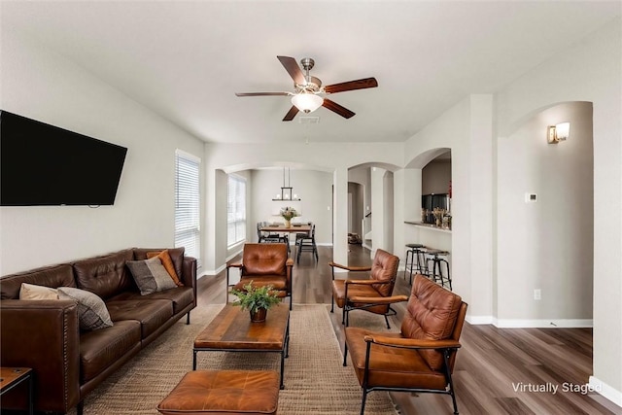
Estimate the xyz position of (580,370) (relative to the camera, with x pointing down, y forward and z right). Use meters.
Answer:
(1.40, 2.63, 2.31)

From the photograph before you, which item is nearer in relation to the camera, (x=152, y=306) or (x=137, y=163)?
(x=152, y=306)

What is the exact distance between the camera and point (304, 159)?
6.36 metres

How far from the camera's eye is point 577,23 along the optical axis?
230 cm

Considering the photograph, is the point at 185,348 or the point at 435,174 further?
the point at 435,174

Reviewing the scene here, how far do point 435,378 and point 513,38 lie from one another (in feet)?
8.67

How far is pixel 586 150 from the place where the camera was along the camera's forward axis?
360 cm

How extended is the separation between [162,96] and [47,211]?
1.82 meters

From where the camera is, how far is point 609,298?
2307 millimetres

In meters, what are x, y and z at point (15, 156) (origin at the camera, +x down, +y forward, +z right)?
(-0.37, 2.25, -2.17)

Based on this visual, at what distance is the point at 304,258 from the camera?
8375 mm

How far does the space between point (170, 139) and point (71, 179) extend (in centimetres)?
221

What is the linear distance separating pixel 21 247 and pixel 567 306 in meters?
5.47

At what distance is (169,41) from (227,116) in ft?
6.66

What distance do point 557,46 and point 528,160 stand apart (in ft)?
4.31

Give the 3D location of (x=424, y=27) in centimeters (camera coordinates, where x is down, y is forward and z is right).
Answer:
(-135, 231, 85)

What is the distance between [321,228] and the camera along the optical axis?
36.5 feet

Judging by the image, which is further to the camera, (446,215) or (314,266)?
(314,266)

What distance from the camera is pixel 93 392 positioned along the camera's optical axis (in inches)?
91.9

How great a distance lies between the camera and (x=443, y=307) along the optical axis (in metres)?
2.02

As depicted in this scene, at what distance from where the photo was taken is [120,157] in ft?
11.1

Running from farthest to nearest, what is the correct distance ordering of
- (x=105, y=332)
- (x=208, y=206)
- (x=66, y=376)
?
1. (x=208, y=206)
2. (x=105, y=332)
3. (x=66, y=376)

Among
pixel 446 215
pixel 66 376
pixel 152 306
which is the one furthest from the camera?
pixel 446 215
